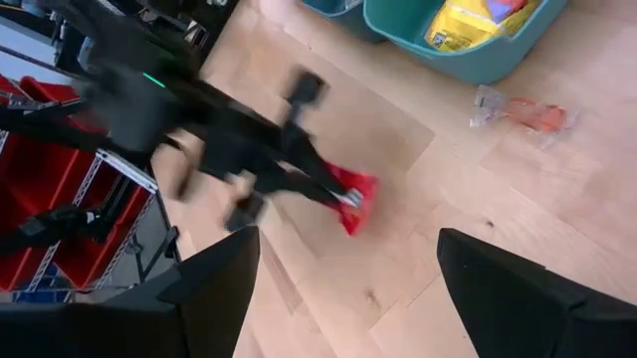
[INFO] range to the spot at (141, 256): 253.9 centimetres
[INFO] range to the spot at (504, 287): 7.4 centimetres
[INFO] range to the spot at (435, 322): 27.7 centimetres
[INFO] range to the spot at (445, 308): 27.5 centimetres
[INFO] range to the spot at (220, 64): 64.6 centimetres
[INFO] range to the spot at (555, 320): 6.0 centimetres
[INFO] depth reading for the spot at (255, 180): 31.9 centimetres
